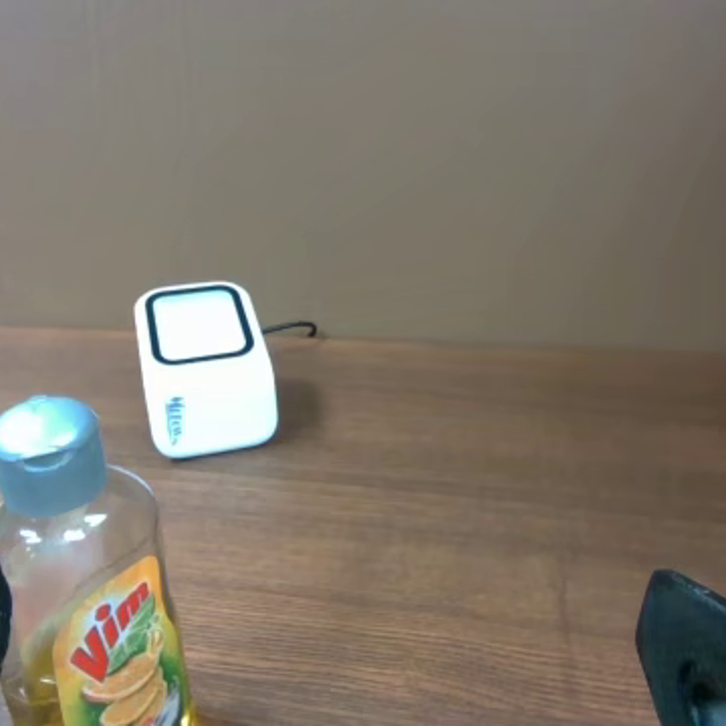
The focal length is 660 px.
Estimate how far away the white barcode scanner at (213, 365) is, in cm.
44.9
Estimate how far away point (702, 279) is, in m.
0.568
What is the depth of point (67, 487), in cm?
19.6
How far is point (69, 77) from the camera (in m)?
0.573
